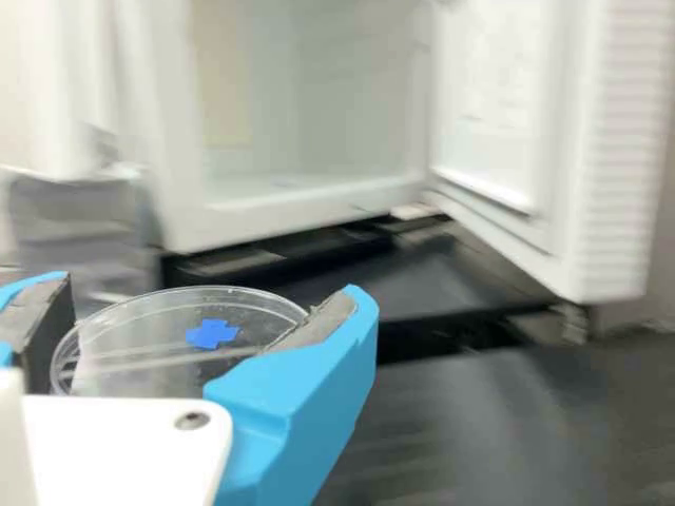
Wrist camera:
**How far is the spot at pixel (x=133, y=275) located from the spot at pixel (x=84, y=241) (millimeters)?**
My estimate is 43 mm.

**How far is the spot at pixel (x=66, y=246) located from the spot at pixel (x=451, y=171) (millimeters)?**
My estimate is 353 mm.

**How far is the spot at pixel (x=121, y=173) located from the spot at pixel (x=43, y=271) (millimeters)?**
My estimate is 92 mm.

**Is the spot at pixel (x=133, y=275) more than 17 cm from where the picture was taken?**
Yes

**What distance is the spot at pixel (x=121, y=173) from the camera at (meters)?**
About 0.351 m from the camera.

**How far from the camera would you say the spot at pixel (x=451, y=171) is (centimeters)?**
47.6 cm from the camera.

